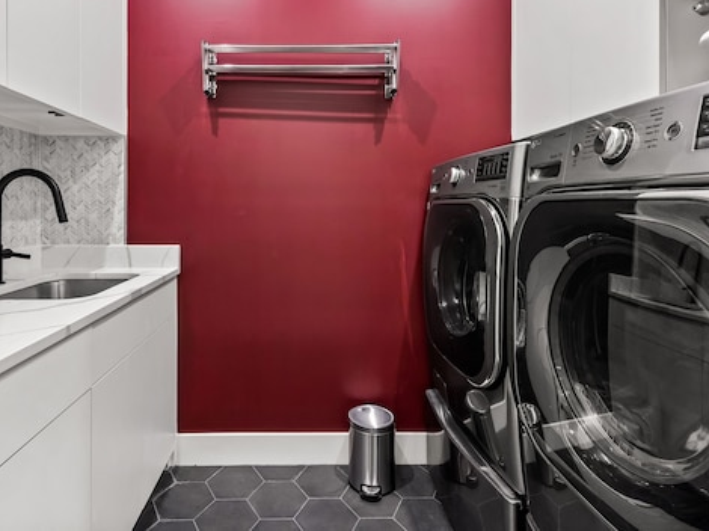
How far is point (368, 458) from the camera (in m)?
1.69
